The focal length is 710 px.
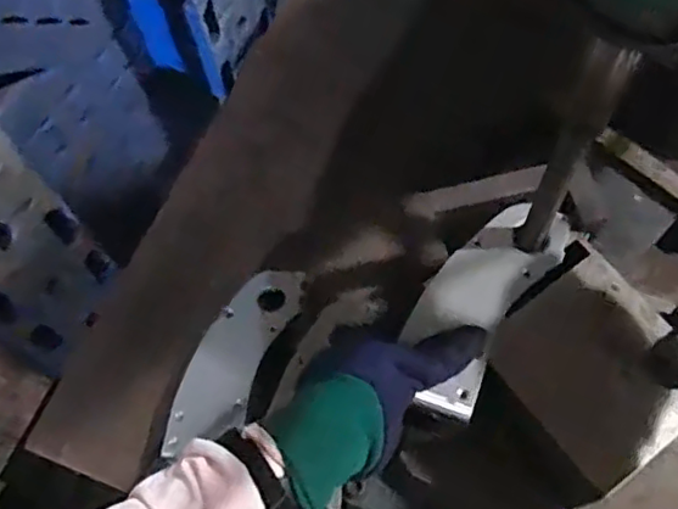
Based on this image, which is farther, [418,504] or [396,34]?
[396,34]

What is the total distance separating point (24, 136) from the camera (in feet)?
2.891

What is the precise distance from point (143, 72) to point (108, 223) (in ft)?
0.756

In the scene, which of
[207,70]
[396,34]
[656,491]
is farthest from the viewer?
[207,70]

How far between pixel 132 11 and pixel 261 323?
574mm

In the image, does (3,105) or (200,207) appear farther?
(3,105)

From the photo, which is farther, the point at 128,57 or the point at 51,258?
the point at 128,57

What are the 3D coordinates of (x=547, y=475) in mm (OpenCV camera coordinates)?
(156, 166, 528)

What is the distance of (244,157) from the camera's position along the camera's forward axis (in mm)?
714

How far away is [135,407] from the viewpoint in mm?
644

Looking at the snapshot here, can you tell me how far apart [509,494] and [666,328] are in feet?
0.568

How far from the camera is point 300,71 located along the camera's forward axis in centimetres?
72.4

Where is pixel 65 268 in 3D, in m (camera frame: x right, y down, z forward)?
(-0.312, 0.016, 0.832)

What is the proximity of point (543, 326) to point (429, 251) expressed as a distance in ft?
0.312

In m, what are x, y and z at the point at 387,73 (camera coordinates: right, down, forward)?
(0.048, -0.179, 0.706)

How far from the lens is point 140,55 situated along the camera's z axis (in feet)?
3.376

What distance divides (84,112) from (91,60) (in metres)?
0.069

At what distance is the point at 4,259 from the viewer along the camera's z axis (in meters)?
0.750

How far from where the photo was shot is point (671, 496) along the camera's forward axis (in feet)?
1.671

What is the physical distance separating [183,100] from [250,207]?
51.2cm

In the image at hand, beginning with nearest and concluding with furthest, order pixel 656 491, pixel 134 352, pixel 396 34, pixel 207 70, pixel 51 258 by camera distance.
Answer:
pixel 656 491, pixel 134 352, pixel 396 34, pixel 51 258, pixel 207 70

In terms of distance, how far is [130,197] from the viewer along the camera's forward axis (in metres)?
1.107

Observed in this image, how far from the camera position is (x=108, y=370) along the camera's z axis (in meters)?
0.658
